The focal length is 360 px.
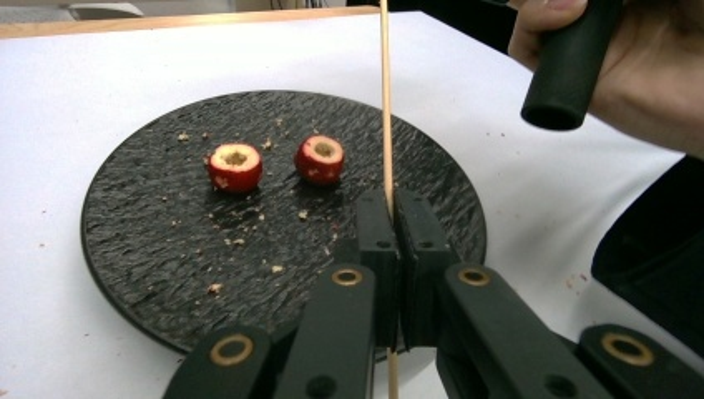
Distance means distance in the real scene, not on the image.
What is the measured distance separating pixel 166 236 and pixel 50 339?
5.8cm

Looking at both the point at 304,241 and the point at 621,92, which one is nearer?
the point at 621,92

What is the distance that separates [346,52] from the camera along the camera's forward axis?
15.98 inches

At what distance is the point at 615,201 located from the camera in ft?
0.903

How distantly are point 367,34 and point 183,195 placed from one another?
1.178 ft

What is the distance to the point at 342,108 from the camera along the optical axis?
27.3 cm

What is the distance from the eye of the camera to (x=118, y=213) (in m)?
0.170

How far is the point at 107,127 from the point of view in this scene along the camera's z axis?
0.803 ft

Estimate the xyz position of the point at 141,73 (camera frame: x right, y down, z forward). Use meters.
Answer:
(-0.179, -0.107, 0.303)

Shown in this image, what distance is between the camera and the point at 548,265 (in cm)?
21.7

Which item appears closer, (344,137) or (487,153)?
(344,137)

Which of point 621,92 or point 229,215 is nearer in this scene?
point 621,92

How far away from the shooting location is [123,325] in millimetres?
152

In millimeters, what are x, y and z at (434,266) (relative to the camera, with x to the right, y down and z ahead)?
(16, 13, 72)

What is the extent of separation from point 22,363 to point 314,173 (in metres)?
0.150

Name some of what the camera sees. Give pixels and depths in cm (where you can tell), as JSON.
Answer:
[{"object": "black round plate", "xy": [150, 225], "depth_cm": 17.2}, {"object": "white sheet", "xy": [75, 92], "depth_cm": 26.9}, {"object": "thin wooden skewer", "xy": [386, 100]}]

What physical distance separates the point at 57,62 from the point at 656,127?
40.5cm

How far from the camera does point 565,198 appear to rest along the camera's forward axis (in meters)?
0.268
